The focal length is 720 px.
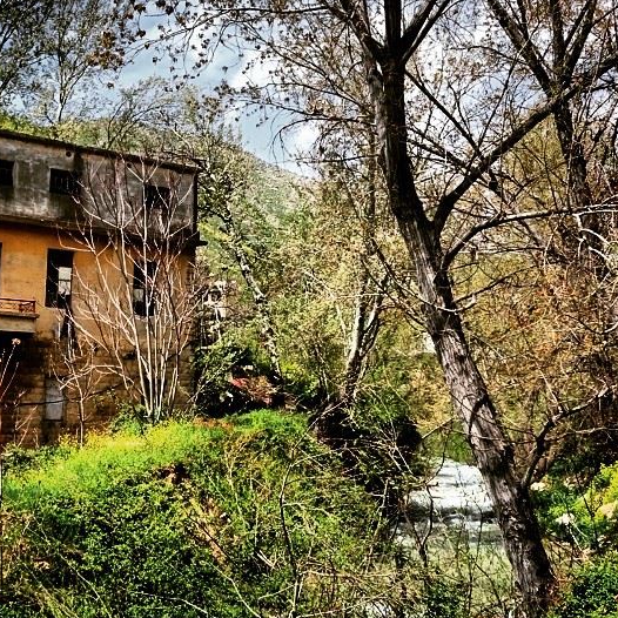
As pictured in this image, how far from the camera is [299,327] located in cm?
1909

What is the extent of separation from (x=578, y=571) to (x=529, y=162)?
6.41 metres

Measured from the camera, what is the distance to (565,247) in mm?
7338

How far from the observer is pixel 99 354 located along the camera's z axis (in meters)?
19.8

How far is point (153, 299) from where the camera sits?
1912 centimetres

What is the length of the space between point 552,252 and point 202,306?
587 inches

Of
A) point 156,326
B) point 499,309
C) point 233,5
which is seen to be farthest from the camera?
point 156,326

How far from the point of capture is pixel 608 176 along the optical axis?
8.07 metres

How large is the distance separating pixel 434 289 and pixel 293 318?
516 inches

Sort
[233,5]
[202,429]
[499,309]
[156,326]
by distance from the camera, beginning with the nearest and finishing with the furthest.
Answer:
[233,5], [499,309], [202,429], [156,326]

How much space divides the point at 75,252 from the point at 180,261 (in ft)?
9.57

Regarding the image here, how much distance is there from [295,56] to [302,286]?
12435 mm

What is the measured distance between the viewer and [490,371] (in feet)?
34.7

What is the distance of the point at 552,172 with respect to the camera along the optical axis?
746cm

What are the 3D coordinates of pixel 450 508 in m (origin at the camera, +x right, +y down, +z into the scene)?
(3.52, 4.95, 17.91)

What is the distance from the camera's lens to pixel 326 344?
19.5 m

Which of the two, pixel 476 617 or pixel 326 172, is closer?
pixel 476 617

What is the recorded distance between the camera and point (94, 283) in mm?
20304

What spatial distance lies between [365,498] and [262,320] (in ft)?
31.9

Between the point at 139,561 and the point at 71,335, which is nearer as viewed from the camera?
the point at 139,561

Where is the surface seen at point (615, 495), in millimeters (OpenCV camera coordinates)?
(6378, 3879, 14948)

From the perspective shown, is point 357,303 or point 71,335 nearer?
point 357,303

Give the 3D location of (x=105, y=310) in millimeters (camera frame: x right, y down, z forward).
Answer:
(-5681, 45, 20129)
